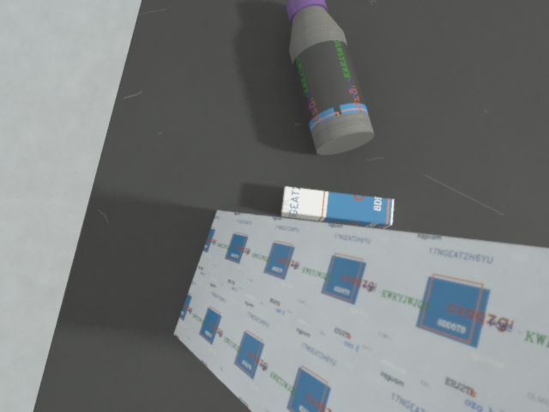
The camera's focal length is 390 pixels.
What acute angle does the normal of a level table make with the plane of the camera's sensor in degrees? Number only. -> 80
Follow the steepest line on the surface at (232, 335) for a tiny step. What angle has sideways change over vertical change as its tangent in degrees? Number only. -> 35
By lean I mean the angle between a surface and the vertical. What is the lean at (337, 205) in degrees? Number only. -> 90
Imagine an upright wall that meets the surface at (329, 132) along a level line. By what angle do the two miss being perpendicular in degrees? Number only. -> 36
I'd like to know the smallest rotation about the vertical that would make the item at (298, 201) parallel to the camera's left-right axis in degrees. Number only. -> 7
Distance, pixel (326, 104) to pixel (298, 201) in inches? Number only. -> 2.8
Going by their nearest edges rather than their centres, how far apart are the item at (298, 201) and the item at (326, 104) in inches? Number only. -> 1.2
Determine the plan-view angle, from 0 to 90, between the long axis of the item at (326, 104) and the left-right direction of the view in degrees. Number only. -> 76
